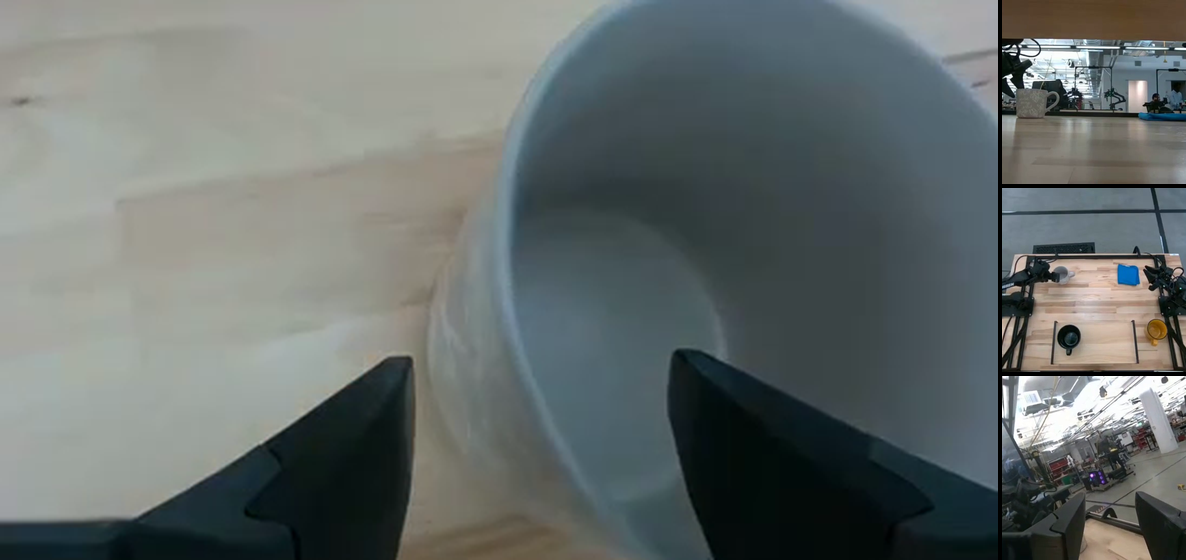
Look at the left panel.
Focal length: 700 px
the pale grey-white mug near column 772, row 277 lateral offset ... Right: 6.5 cm.
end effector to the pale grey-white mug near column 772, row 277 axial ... 7.0 cm.
